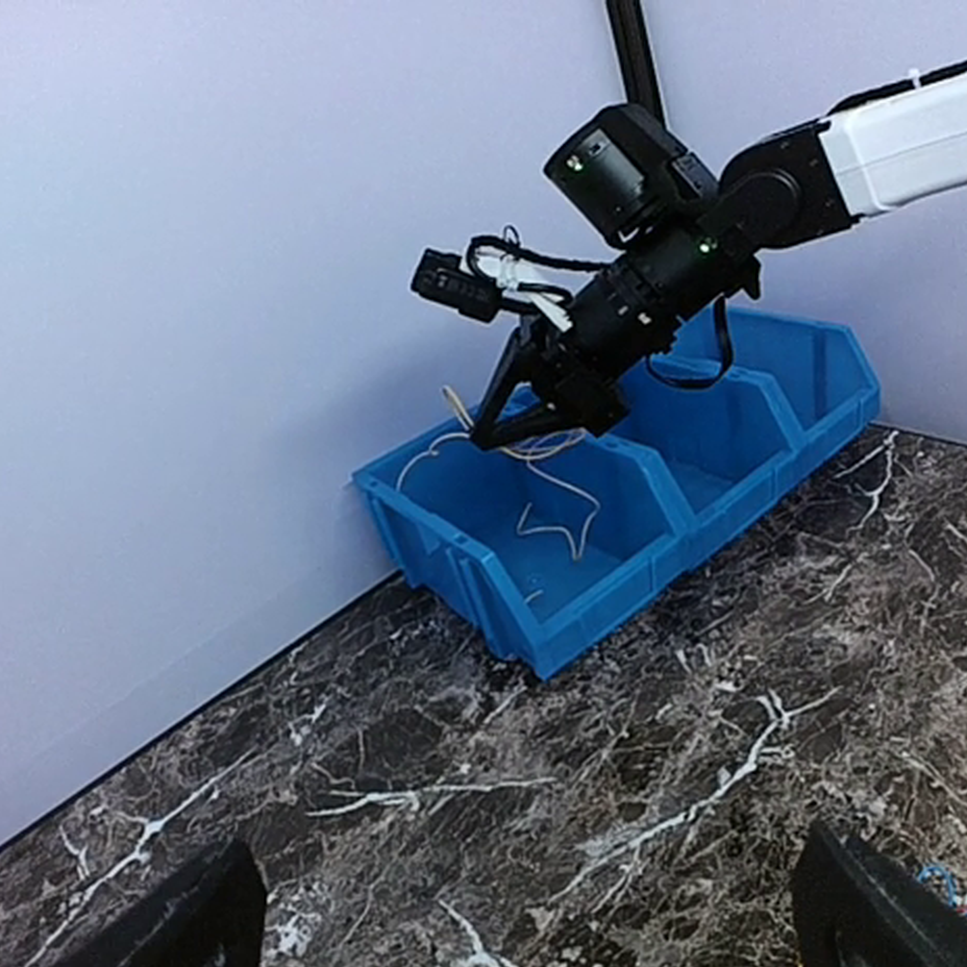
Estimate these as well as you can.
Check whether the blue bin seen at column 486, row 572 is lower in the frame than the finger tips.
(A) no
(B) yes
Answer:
A
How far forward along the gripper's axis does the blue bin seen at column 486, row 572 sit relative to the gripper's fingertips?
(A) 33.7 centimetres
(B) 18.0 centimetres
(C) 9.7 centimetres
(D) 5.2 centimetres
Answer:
A
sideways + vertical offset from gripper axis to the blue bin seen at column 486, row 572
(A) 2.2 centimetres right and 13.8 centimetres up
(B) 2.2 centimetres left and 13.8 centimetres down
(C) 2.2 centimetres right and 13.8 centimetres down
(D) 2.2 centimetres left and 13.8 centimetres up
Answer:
B
